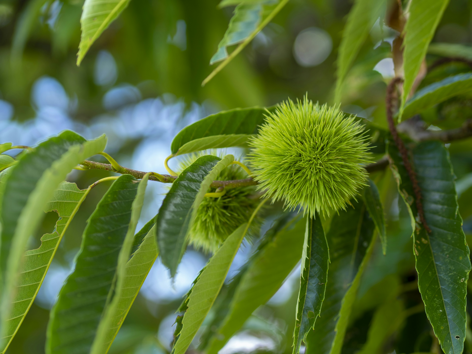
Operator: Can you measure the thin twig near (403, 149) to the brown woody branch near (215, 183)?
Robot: Around 0.111 m.
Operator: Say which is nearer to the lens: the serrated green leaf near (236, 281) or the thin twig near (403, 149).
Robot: the thin twig
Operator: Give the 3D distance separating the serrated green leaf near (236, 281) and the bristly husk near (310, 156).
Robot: They're about 0.121 m apart.
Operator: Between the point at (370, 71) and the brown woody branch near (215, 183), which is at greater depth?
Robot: The point at (370, 71) is the farther one.
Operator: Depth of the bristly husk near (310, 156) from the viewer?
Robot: Roughly 0.253 m from the viewpoint.
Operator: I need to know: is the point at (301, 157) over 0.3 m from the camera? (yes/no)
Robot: no
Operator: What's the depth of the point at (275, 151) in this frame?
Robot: Estimated at 0.260 m.
